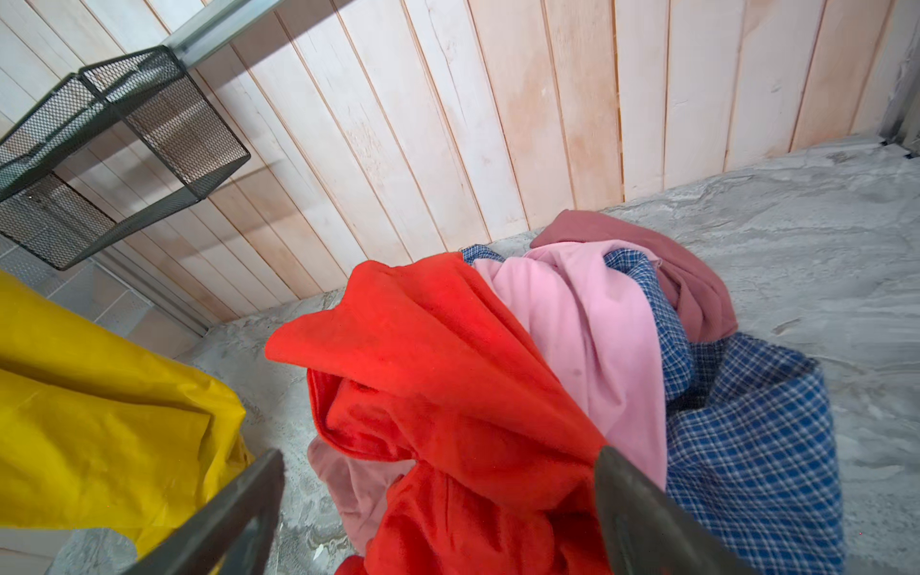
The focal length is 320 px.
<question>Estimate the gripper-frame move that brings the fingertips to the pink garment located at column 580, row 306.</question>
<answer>In the gripper frame, the offset from the fingertips to the pink garment located at column 580, row 306 is 11.2 cm to the right, 4.1 cm down and 15.3 cm forward.</answer>
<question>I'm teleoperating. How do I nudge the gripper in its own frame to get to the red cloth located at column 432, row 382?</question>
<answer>The fingertips will meet the red cloth located at column 432, row 382 after a gripper-frame move of 0.2 cm to the left, 2.8 cm down and 6.2 cm forward.</answer>
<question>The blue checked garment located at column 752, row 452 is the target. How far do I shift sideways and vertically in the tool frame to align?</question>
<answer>To line the gripper up with the blue checked garment located at column 752, row 452 in its own frame, it should move 15.8 cm to the right and 5.6 cm down.</answer>
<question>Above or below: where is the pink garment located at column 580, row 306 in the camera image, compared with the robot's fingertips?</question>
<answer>In the camera image, the pink garment located at column 580, row 306 is above the robot's fingertips.</answer>
